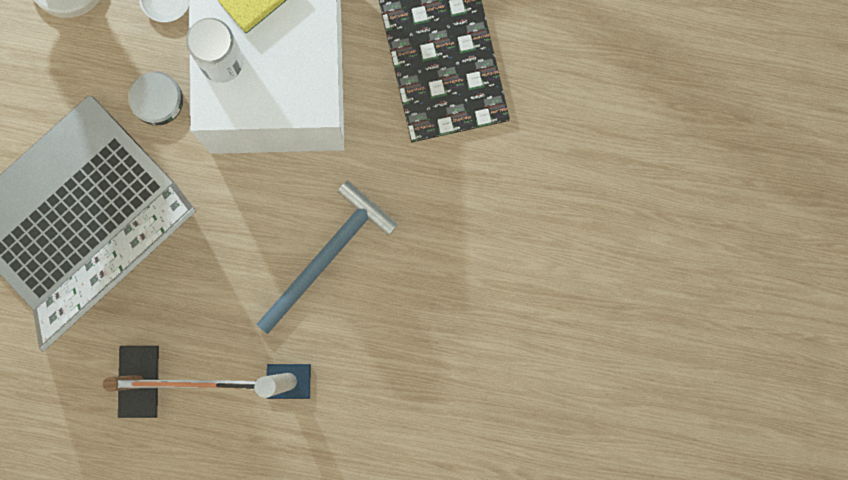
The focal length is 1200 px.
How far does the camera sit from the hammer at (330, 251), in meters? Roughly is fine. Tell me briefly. 1.9 m from the camera.
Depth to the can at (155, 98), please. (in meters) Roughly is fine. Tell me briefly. 1.9 m from the camera.
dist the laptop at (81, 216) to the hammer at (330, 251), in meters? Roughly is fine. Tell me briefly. I get 0.4 m.
